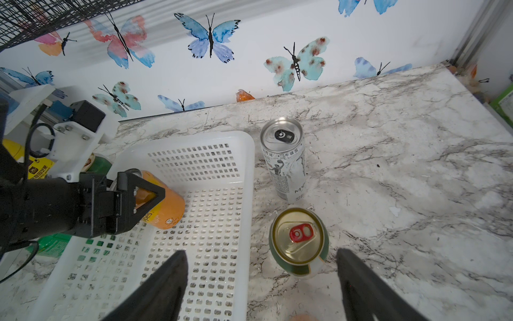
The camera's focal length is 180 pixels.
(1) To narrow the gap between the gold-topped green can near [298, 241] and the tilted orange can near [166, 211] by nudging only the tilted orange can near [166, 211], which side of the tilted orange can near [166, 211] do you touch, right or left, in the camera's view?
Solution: left
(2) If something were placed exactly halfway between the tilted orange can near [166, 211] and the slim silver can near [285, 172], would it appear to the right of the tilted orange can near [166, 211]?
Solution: yes
